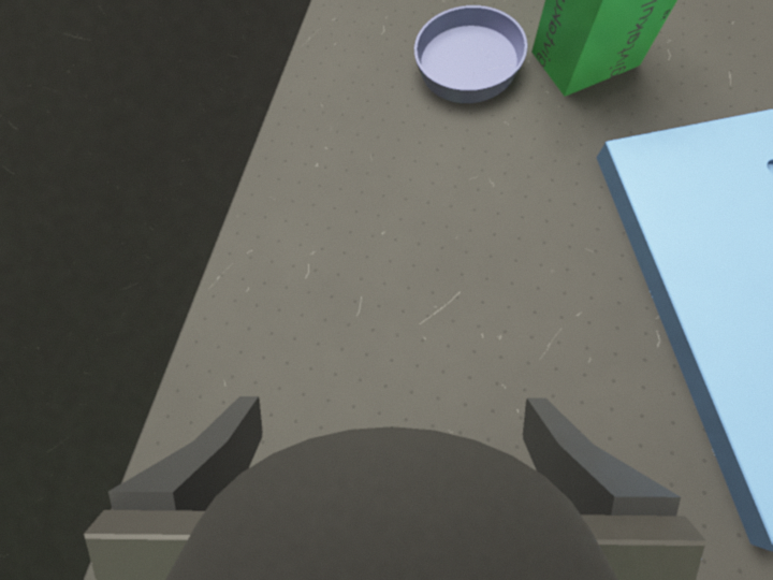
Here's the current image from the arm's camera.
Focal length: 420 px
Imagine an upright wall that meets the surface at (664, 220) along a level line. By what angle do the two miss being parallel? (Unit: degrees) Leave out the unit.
90

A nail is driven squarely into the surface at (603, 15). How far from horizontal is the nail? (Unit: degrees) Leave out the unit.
0

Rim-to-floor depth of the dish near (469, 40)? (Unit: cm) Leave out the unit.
1.0

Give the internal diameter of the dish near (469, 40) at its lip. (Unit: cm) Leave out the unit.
5.8

